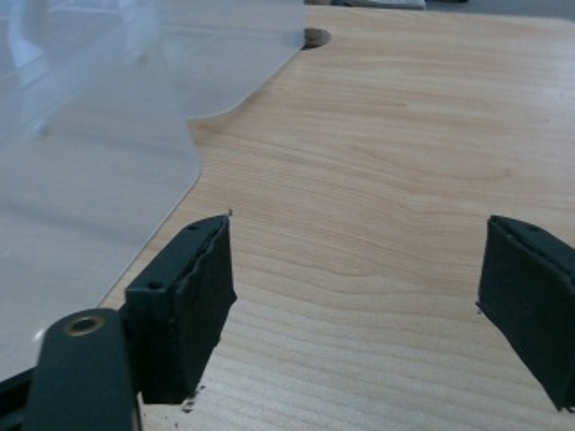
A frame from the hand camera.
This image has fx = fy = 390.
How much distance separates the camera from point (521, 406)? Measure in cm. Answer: 14.0 cm
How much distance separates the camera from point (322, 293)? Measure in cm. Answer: 18.5 cm
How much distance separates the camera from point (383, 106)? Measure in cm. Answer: 28.7 cm
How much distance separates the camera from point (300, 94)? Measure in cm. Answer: 31.1 cm
